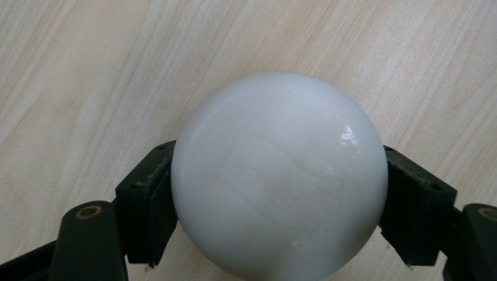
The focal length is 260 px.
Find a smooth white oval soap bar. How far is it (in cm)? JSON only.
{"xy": [280, 176], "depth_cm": 6.9}
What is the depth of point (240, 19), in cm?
12.6
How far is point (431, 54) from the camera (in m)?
0.126
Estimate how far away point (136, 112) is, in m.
0.129
